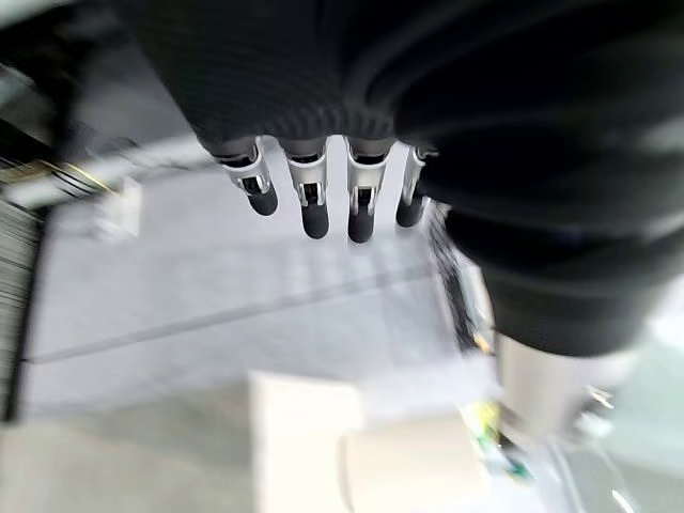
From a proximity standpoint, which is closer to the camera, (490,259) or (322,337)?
(490,259)

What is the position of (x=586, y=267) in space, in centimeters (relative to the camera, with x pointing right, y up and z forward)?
(4.5, 0.2, 6.4)

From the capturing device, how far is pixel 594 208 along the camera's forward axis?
0.050 meters

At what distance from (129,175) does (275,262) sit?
1.311 ft

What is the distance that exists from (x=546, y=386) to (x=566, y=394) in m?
0.011

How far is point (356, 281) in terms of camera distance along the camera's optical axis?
0.659m

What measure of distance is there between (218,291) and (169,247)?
14.9 cm

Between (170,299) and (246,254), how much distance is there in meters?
0.172

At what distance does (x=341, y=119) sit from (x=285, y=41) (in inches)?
0.83

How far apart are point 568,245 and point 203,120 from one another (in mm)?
83

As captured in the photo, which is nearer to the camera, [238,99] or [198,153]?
[238,99]

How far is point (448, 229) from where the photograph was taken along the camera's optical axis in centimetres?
8.8

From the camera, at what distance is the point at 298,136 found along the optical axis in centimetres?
8.2

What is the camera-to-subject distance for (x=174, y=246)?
70.1cm

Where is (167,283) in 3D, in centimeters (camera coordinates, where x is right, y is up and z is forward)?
(-36.7, -1.6, 67.9)

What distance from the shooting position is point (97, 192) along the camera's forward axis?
29.40 inches

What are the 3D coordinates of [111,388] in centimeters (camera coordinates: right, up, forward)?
(-44.6, -21.2, 63.3)

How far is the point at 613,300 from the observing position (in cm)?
6.6

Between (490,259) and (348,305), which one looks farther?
(348,305)

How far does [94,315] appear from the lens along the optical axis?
2.196ft

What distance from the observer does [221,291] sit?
26.31 inches
